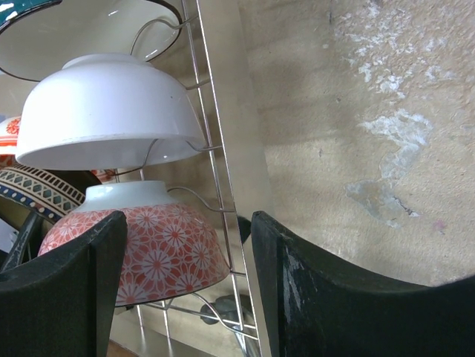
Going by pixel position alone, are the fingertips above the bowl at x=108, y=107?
No.
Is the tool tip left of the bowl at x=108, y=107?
No
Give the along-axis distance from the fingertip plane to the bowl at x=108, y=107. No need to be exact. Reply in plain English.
5 cm forward.
